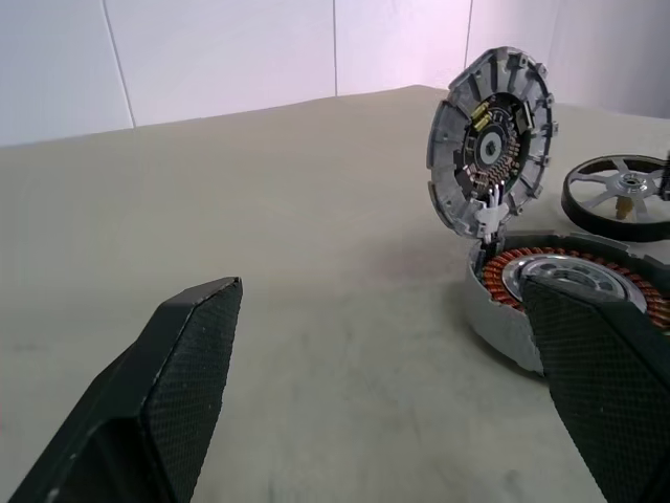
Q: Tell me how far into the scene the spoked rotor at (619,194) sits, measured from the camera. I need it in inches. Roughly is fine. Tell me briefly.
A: The spoked rotor at (619,194) lies at roughly 10 inches from the camera.
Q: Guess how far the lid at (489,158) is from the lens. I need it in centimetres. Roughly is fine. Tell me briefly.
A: In camera coordinates, the lid at (489,158) has a depth of 18 centimetres.
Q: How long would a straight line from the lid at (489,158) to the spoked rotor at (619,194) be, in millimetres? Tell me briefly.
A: The straight-line distance between the lid at (489,158) and the spoked rotor at (619,194) is 132 millimetres.
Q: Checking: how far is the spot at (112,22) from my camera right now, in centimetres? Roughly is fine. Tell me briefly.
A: Along the camera's viewing axis, the spot at (112,22) is 53 centimetres out.
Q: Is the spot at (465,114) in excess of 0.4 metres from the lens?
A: No
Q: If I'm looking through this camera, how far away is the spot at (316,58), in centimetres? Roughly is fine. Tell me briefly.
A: Seen from the camera, the spot at (316,58) lies at a depth of 73 centimetres.
